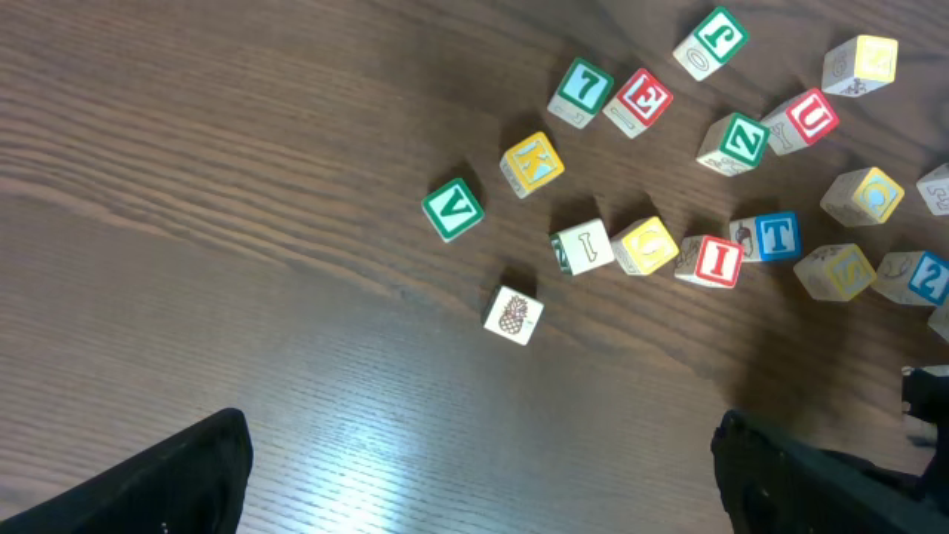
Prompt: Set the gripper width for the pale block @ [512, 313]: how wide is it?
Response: Around 3.3 centimeters, I'd say.

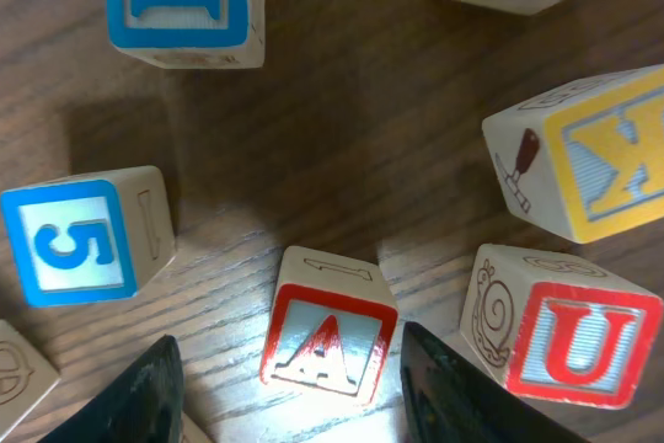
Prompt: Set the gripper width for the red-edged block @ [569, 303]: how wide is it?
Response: Around 2.9 centimeters, I'd say.

